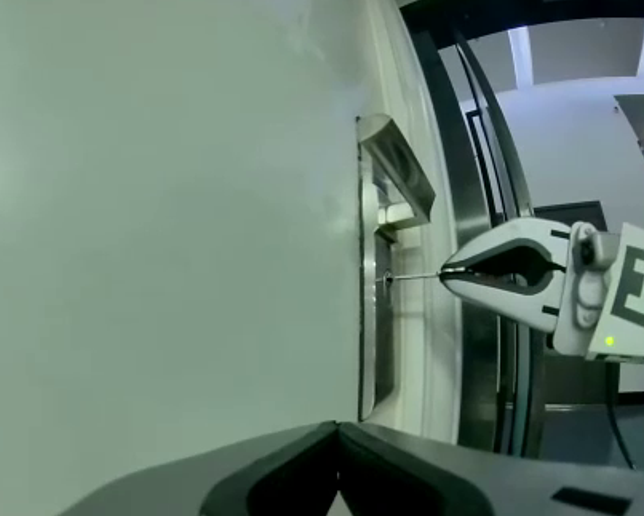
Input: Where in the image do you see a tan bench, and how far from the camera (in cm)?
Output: not found
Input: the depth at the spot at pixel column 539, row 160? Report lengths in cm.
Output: about 252.7 centimeters
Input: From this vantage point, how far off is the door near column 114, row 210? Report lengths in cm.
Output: about 8.8 centimeters
